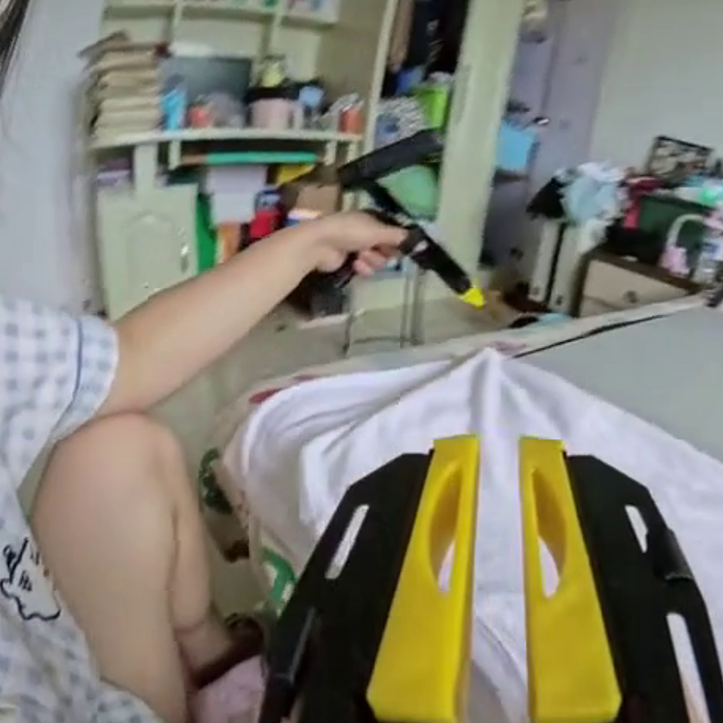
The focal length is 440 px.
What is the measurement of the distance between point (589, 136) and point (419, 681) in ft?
11.14

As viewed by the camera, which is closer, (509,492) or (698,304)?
(509,492)

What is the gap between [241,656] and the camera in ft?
2.07

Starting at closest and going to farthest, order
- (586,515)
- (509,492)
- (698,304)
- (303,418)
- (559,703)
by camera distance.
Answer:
(559,703), (586,515), (509,492), (303,418), (698,304)

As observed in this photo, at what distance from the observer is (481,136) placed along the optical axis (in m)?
2.67

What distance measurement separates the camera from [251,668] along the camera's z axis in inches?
21.94

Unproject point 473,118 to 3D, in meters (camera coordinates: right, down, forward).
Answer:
(0.599, -1.552, 2.585)

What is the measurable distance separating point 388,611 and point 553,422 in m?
0.46

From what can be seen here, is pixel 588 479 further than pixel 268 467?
No

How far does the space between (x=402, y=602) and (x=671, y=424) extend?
612 millimetres

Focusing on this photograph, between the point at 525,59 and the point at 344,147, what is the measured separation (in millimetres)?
1743

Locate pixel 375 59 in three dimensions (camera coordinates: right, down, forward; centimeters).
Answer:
(-3.4, -164.6, 220.5)

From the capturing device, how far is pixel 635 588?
2.32 inches

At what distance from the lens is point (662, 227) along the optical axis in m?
1.96

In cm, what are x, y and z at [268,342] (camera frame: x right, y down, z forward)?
(-47.9, -10.3, 232.9)

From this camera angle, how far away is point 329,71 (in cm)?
252.7

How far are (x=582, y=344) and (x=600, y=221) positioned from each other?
181.5 centimetres

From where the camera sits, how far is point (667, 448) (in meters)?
0.44

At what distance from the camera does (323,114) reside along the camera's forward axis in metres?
2.43

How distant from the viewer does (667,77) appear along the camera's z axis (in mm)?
2121

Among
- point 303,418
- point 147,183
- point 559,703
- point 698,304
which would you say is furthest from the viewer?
point 147,183

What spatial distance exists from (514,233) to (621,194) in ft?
3.76

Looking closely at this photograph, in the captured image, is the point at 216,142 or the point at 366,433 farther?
the point at 216,142
